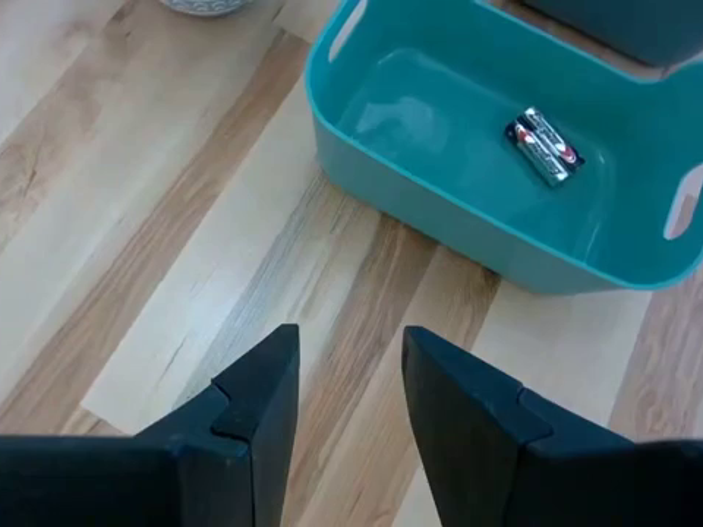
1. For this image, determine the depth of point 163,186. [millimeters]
277 millimeters.
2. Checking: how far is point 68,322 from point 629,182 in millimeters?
339 millimeters.
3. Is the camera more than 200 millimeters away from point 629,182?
Yes.
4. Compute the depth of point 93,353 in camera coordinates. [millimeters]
245 millimeters.
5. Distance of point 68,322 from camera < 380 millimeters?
Yes.
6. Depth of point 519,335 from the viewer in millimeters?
281 millimeters.
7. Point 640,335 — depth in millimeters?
290 millimeters.
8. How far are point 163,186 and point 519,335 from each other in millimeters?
227 millimeters.
